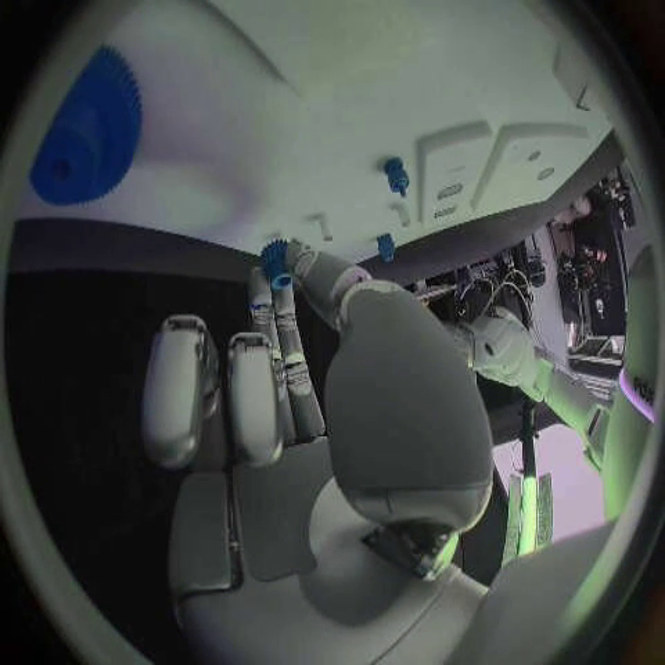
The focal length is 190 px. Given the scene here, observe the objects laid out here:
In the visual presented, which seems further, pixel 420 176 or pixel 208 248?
pixel 208 248

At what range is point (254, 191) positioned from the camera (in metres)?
0.10

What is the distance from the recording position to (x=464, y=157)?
0.283 feet

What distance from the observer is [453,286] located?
127.3 centimetres

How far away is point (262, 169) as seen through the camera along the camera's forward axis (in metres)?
0.09

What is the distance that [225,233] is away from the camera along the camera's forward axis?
125 mm

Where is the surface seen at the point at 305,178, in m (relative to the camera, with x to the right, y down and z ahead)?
(-0.014, -0.078, 0.102)

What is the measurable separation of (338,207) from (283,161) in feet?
0.21

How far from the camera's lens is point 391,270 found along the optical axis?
1.238 ft

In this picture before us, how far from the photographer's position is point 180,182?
0.07 metres

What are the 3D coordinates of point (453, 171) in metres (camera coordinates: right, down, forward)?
(0.094, -0.097, 0.101)

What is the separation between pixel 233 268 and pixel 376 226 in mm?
164

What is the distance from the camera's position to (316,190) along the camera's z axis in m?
0.12

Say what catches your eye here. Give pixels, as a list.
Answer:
- larger blue gear (87, 128)

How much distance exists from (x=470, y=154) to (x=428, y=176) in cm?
3.5

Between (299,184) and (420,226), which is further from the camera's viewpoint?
(420,226)

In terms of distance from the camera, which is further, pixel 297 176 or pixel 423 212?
pixel 423 212

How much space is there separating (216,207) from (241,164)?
0.111 ft
